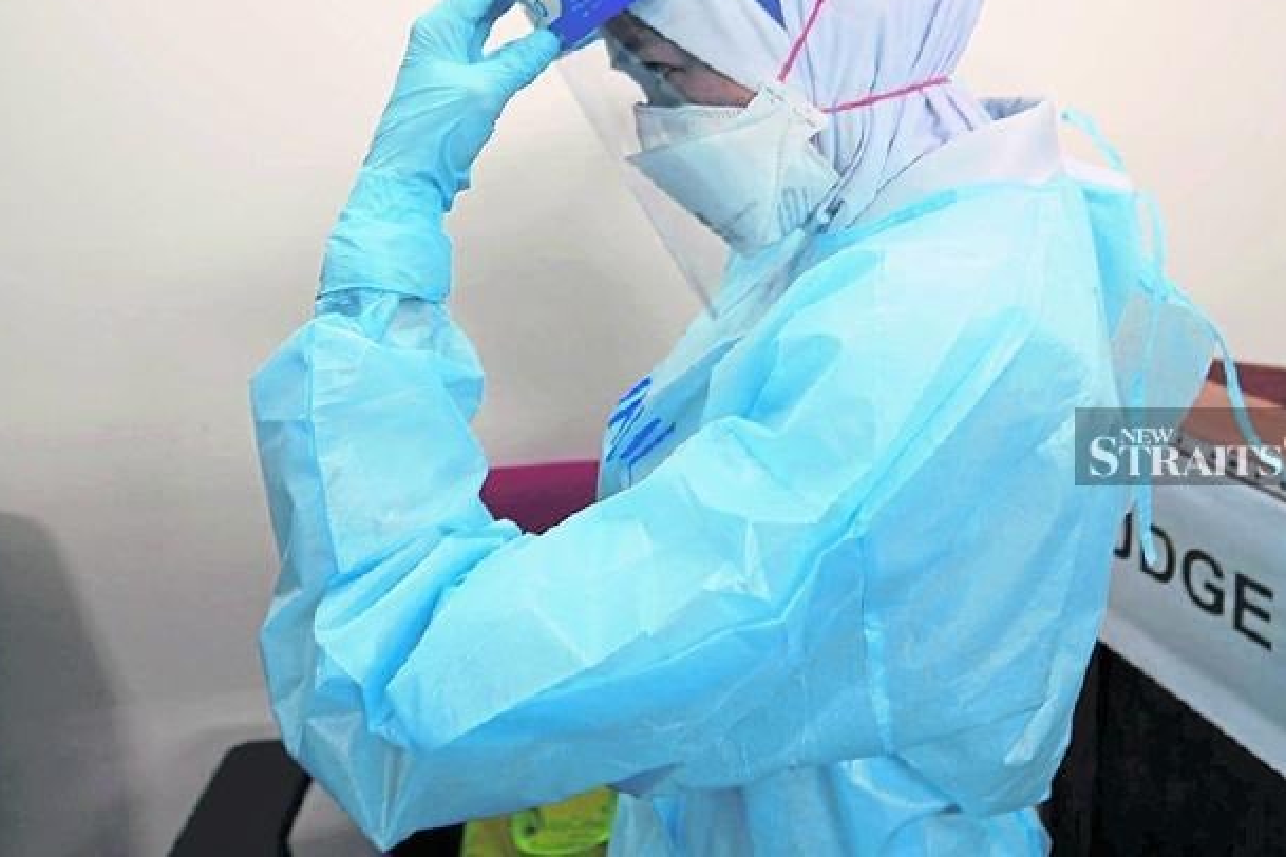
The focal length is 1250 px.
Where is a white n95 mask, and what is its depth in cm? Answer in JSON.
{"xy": [740, 165], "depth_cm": 63.8}
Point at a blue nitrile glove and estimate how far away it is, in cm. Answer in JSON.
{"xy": [431, 138], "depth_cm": 68.8}
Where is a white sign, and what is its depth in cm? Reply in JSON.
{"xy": [1232, 611], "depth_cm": 83.7}
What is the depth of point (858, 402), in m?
0.538
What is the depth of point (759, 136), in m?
0.632
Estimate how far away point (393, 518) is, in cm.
59.8
